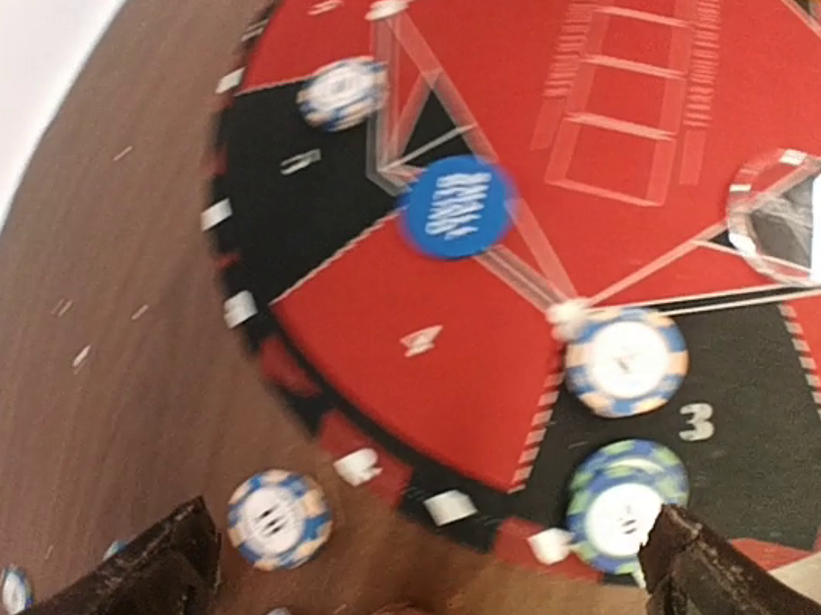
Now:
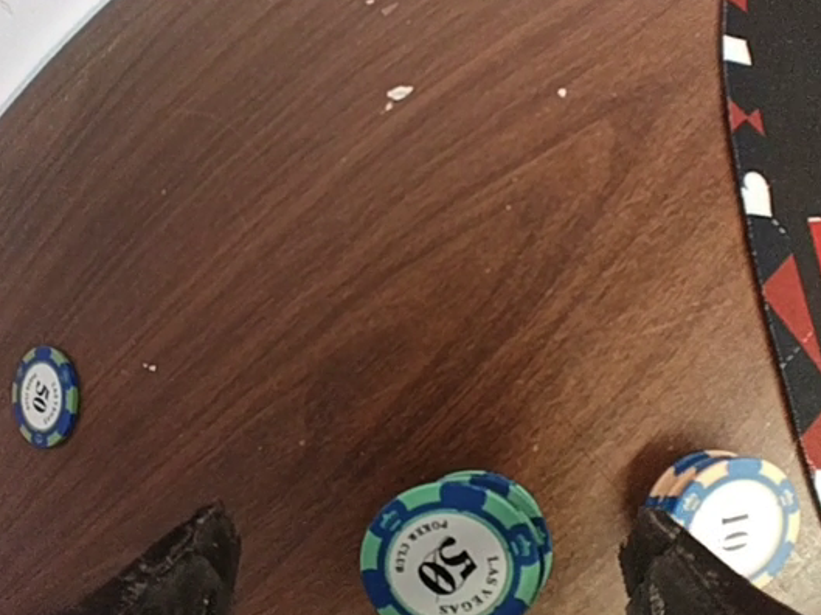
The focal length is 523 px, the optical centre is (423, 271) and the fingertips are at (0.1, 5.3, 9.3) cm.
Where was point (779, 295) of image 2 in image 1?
[272, 362]
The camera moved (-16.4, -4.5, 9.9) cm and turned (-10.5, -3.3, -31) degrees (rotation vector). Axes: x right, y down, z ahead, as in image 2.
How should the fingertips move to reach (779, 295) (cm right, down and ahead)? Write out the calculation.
Same point in image 1: (272, 362)
Lens distortion: too large to triangulate
Depth by eye ≈ 13.4 cm
Right of the camera ≈ 10.9 cm
Down from the camera ≈ 0.7 cm
Offset = (right, down, depth) - fingertips = (10.9, 0.7, 13.4) - (0.1, 5.3, 9.3) = (10.8, -4.6, 4.1) cm
Is that point where the fingertips would close? no
